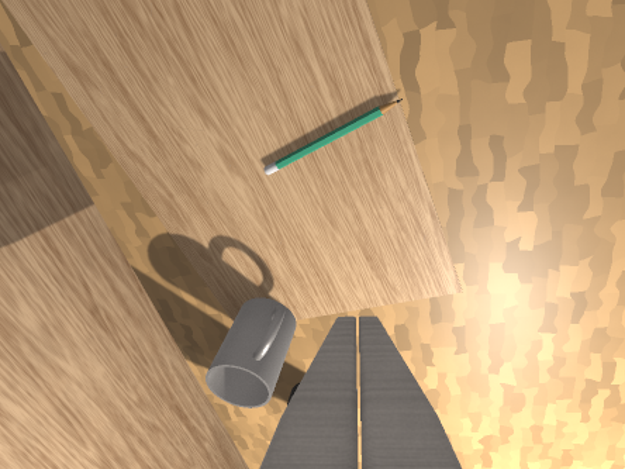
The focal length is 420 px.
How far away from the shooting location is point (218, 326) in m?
0.553

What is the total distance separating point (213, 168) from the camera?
41.3 cm

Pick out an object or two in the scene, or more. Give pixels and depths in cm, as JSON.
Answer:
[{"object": "mug", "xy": [249, 354], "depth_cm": 43.8}, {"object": "pencil", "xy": [330, 137], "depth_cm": 35.6}]

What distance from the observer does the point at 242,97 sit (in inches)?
14.33

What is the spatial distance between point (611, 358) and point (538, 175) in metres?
0.248

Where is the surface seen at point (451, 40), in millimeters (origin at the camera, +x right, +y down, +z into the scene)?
(103, -143, 298)

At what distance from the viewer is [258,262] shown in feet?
1.546

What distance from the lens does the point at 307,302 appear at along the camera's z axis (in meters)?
0.489

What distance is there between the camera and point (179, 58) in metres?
0.358

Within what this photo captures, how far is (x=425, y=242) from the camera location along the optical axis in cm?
40.3

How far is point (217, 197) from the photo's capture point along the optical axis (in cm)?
43.3

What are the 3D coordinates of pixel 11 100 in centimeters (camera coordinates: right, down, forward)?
(-43.4, -19.5, 64.5)
